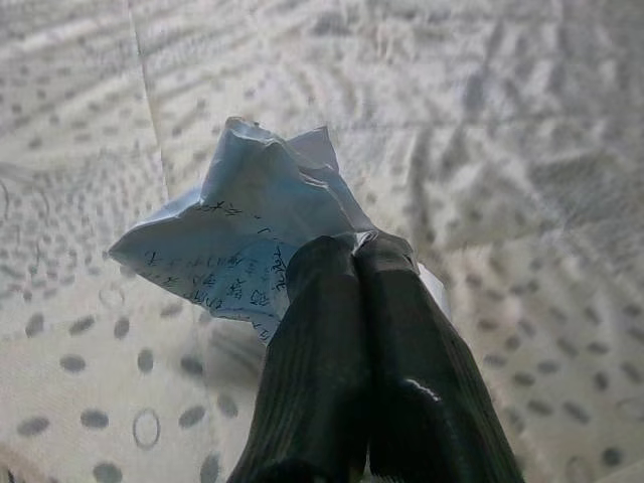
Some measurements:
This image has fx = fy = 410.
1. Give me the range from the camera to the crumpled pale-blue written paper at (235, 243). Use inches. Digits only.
4.2
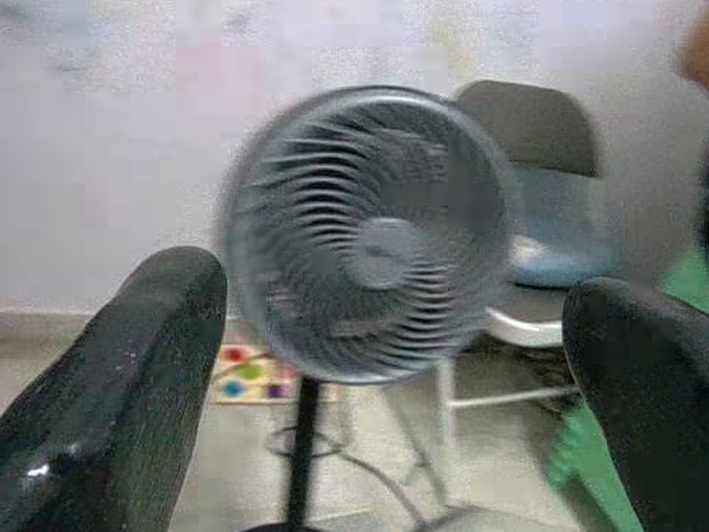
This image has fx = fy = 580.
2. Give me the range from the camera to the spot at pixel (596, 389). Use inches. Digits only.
3.7
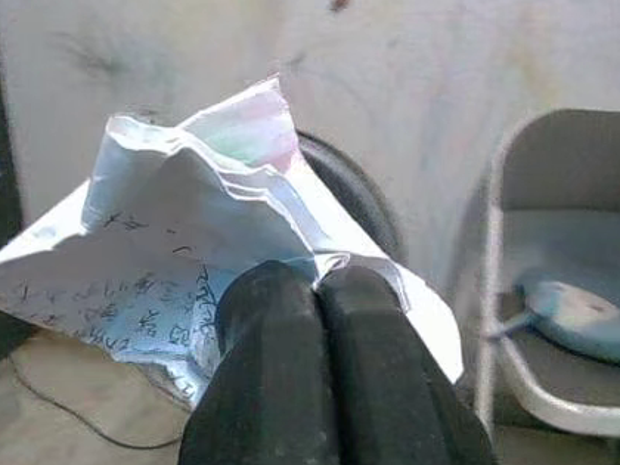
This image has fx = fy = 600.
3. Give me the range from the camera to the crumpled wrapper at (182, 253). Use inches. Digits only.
4.1
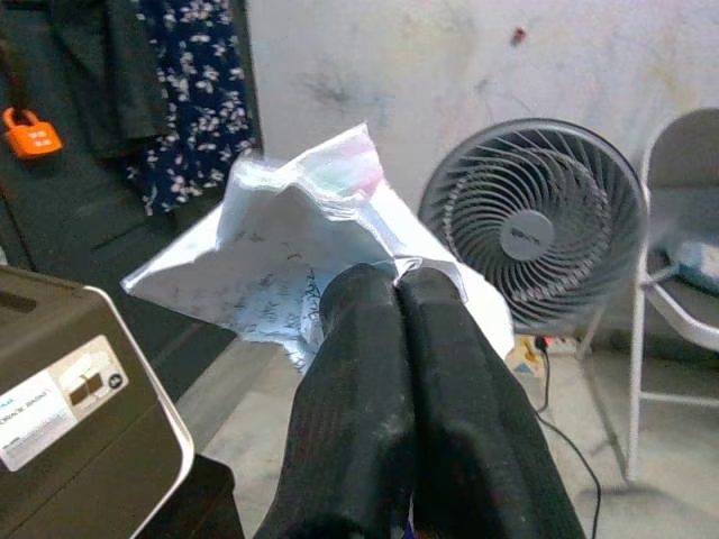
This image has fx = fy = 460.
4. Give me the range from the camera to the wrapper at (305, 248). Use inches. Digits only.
4.1
